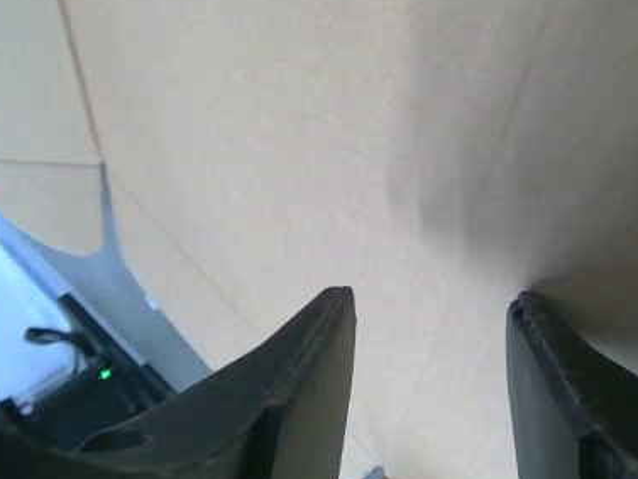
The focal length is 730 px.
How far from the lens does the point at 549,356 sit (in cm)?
9.9

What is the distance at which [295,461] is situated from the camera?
0.090 metres

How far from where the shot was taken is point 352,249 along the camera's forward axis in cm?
19.4

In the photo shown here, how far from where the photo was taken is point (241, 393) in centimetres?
9.3

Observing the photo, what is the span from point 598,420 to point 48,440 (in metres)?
0.506

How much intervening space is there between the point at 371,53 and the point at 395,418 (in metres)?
0.129

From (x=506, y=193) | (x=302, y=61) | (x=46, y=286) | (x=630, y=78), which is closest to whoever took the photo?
(x=630, y=78)

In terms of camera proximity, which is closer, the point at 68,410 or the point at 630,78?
the point at 630,78

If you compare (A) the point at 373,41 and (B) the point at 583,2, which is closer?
(B) the point at 583,2

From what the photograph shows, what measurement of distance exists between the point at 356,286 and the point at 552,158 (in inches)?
3.73

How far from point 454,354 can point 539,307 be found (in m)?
0.059

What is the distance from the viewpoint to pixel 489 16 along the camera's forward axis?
11.3 centimetres

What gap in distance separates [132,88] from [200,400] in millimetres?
192

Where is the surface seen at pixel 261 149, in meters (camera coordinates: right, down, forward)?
(-0.015, -0.025, 0.207)

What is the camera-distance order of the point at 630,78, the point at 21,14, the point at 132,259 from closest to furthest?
the point at 630,78
the point at 21,14
the point at 132,259

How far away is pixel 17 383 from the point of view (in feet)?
2.922

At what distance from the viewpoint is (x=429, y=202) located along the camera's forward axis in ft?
0.507

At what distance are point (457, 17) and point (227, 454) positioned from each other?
82 millimetres

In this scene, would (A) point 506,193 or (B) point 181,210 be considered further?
(B) point 181,210

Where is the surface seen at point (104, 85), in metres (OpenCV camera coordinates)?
(-0.078, -0.057, 0.286)

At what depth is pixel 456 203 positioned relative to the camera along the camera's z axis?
0.483ft

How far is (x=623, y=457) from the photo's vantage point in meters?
0.059

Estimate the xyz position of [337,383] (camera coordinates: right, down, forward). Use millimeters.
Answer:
(4, 24, 125)
